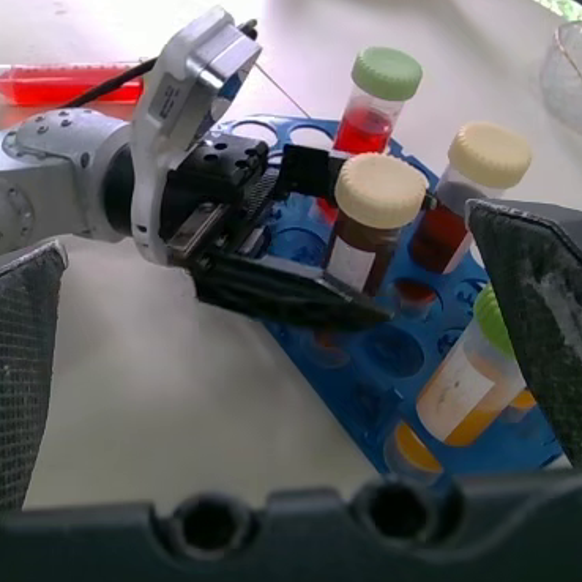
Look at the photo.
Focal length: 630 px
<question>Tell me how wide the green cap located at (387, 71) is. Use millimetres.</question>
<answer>Approximately 32 millimetres.</answer>
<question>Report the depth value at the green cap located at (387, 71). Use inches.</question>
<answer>Maybe 11.7 inches.</answer>
